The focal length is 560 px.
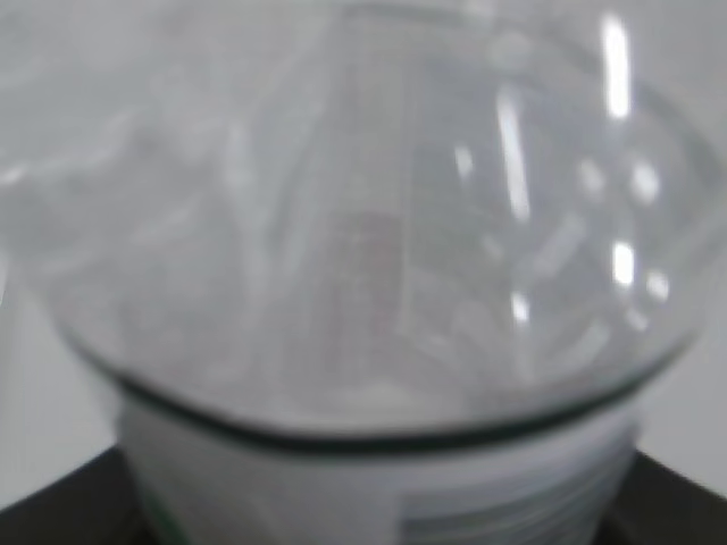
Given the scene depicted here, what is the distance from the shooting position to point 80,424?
0.40 meters

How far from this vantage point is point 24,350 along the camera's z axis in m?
0.41

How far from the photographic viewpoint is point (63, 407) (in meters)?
0.40

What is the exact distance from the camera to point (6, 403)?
0.39 m
